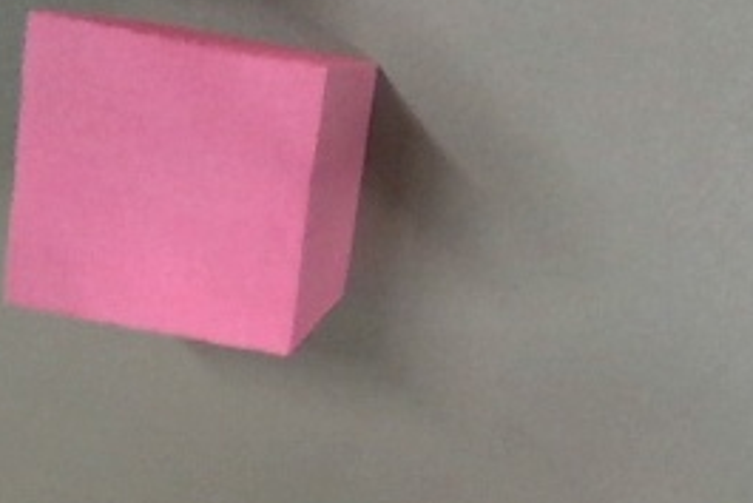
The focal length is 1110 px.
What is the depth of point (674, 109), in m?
0.272
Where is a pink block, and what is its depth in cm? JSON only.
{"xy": [183, 180], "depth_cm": 21.6}
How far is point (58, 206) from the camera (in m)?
0.217
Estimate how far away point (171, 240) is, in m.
0.218
